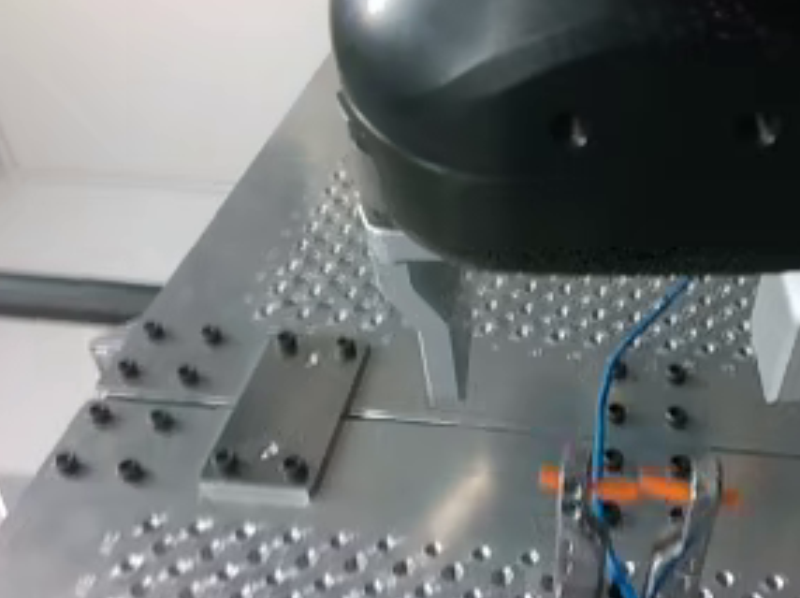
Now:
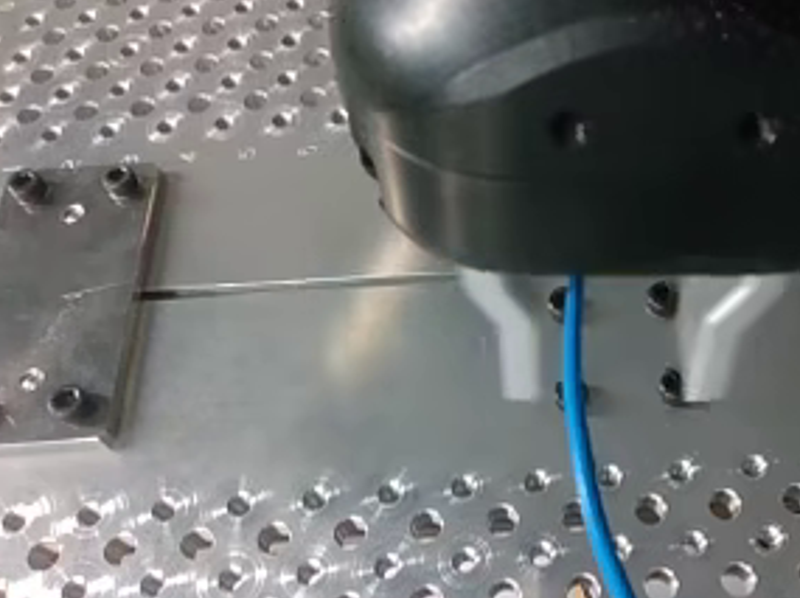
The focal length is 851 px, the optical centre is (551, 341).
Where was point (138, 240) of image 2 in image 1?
[348, 382]
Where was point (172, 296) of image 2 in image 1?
[364, 419]
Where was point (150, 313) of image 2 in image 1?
[348, 427]
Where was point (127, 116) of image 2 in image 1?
[350, 312]
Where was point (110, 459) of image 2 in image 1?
[309, 506]
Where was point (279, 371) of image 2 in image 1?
[422, 472]
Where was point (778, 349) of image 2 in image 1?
[753, 509]
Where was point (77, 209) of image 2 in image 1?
[313, 359]
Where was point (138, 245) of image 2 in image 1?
[347, 385]
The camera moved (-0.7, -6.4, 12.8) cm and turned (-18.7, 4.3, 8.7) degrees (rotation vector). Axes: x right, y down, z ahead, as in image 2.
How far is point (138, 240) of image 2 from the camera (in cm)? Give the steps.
In image 1: (348, 382)
Lens distortion: small
Corrected for the turn = (348, 382) rotated by (18.7, -4.3, -8.7) degrees = (258, 135)
Disparity in x = 258 - 138 = 120 px
Pixels from centre = 258 - 551 = -293 px
Depth = (focal length * move right - pixels from centre * move ahead) / disparity = (851 * (-0.7) - (-293) * 12.8) / 120 = (-595.7 - (-3750.4)) / 120 = 3154.7 / 120 = 26.3 cm
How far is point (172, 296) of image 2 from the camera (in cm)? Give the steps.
In image 1: (364, 419)
Lens distortion: small
Corrected for the turn = (364, 419) rotated by (18.7, -4.3, -8.7) degrees = (284, 171)
Disparity in y = 171 - 296 = -125 px
Pixels from centre = 171 - 341 = -170 px
Depth = (focal length * move down - pixels from centre * move ahead) / disparity = (851 * (-6.4) - (-170) * 12.8) / (-125) = (-5446.4 - (-2176)) / (-125) = -3270.4 / (-125) = 26.2 cm
